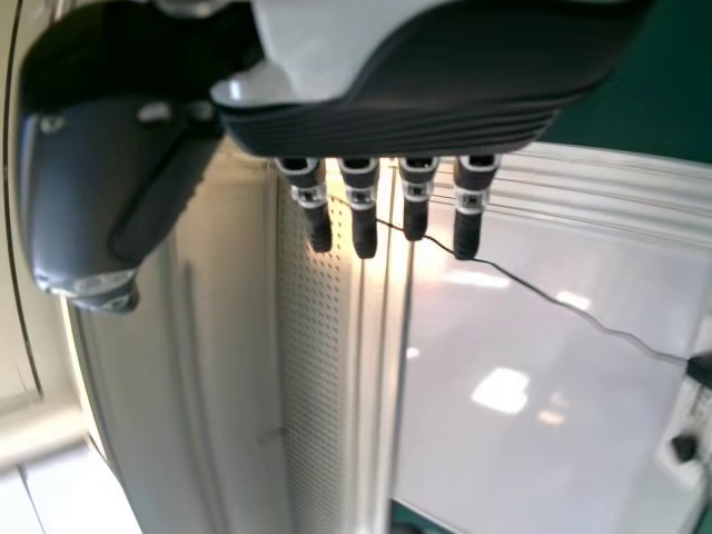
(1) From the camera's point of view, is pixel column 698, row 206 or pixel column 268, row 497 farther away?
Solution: It's pixel column 268, row 497.
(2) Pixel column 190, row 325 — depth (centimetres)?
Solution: Around 81.8 centimeters.
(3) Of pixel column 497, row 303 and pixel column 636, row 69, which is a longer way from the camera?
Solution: I'd go with pixel column 497, row 303.
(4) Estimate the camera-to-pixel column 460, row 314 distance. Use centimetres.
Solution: Maybe 71.2 centimeters.
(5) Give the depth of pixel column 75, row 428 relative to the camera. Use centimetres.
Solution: The depth is 75.5 centimeters.
